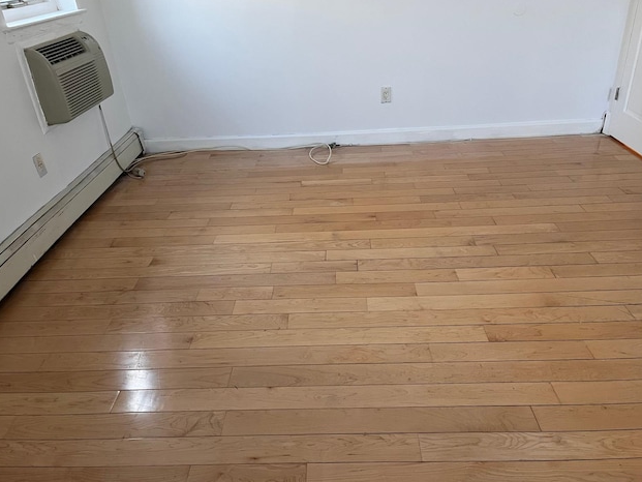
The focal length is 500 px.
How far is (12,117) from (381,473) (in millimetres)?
2242

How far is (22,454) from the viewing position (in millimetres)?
1483

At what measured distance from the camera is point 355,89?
11.5ft

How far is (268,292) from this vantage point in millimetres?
2130

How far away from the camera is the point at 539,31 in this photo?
3.30 m

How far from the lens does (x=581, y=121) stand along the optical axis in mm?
3549

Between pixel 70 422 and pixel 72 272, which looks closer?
pixel 70 422

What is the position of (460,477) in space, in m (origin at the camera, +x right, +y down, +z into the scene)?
(0.37, 0.63, 1.34)

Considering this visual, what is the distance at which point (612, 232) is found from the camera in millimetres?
2400

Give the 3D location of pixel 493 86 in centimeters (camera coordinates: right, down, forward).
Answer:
(119, -107, 347)

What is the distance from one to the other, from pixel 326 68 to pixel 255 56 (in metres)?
0.49

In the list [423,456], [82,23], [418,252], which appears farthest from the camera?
[82,23]

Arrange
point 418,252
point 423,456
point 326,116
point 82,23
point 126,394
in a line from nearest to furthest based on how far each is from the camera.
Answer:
point 423,456
point 126,394
point 418,252
point 82,23
point 326,116

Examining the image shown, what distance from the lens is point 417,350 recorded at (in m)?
1.77

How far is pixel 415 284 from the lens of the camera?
2.11 metres

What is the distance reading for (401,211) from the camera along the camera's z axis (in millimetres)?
2733

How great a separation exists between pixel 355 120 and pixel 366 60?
0.41 meters

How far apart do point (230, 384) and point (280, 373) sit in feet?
0.56

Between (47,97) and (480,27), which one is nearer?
(47,97)

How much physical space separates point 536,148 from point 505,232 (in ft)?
4.15

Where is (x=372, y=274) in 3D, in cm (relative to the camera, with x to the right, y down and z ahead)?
(23, 15, 220)

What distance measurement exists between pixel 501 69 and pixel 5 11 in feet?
9.70

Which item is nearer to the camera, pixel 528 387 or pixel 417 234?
pixel 528 387
